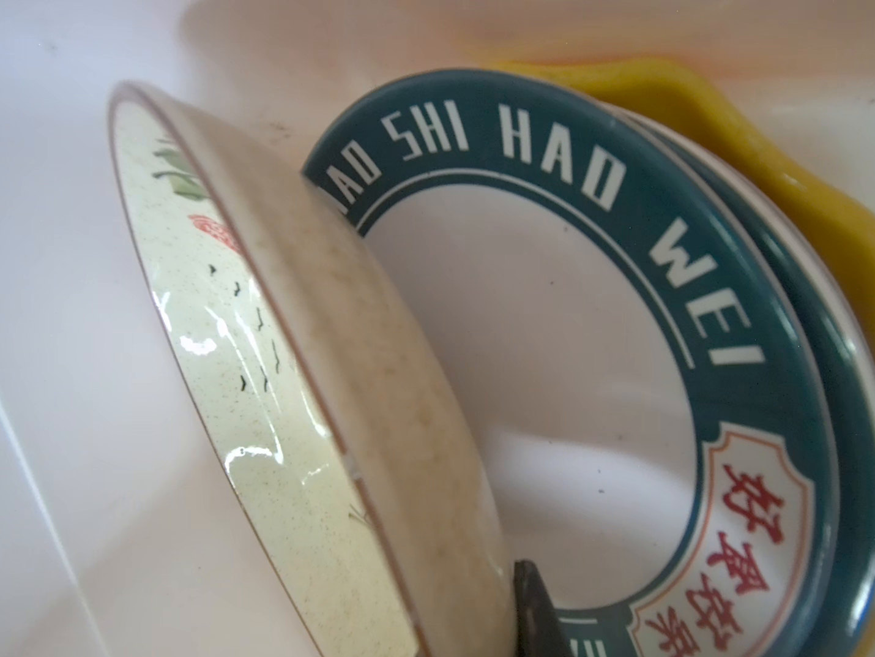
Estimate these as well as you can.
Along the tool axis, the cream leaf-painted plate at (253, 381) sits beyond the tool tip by 8 centimeters.
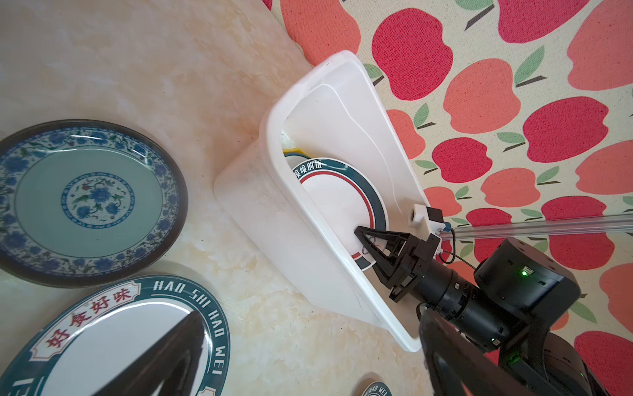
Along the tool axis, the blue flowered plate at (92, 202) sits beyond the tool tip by 14 centimeters.
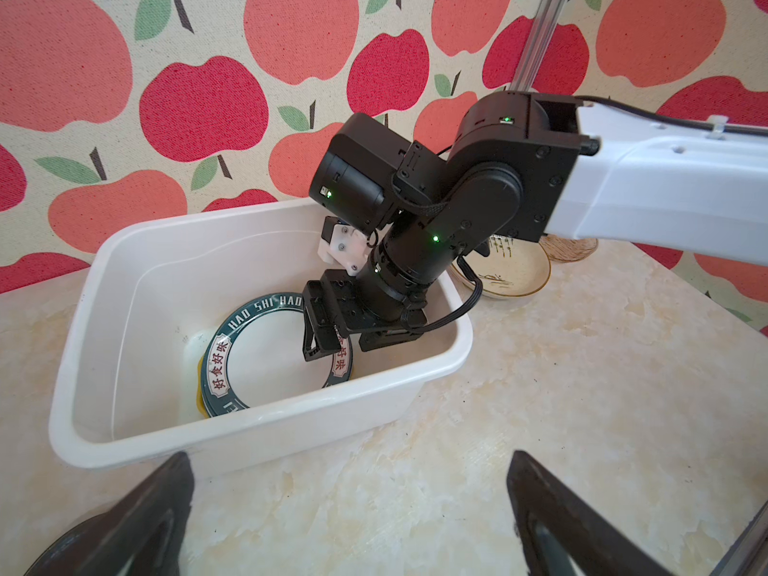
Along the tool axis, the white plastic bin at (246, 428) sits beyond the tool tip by 10 centimeters.
